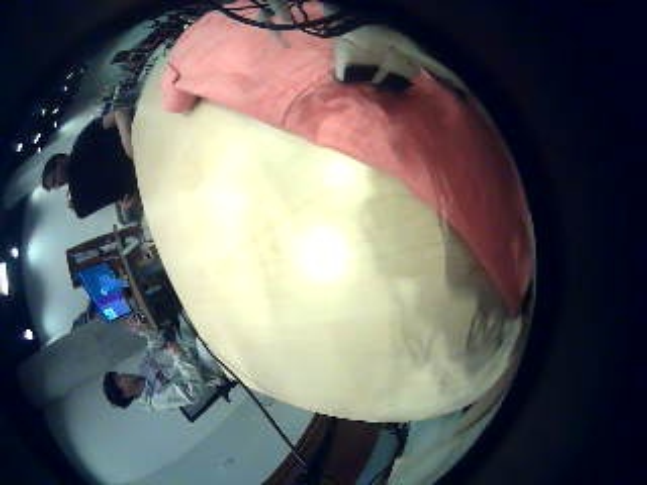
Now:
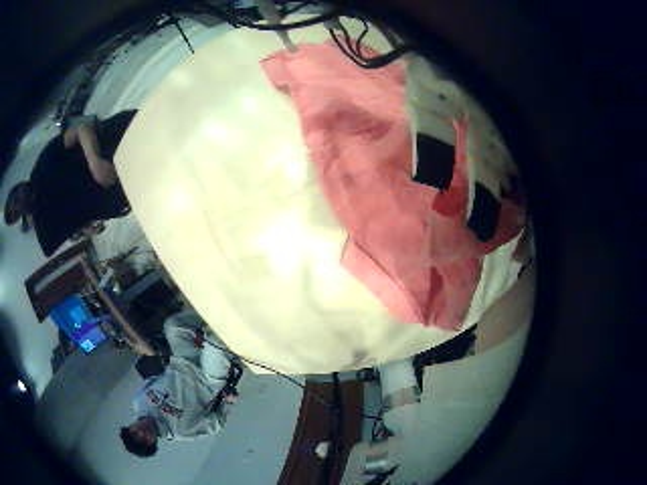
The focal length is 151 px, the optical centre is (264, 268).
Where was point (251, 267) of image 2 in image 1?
[184, 175]
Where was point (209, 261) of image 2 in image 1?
[161, 187]
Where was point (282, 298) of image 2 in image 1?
[216, 220]
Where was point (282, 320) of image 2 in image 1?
[225, 275]
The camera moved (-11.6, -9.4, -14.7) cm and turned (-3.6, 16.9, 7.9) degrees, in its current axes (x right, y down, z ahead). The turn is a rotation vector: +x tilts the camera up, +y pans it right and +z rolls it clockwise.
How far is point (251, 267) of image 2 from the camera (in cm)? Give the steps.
Match in image 1: (184, 175)
Lens distortion: too large to triangulate
Depth by eye: about 24.5 cm
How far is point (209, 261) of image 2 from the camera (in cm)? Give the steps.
Match in image 1: (161, 187)
Lens distortion: too large to triangulate
Depth by eye: about 26.7 cm
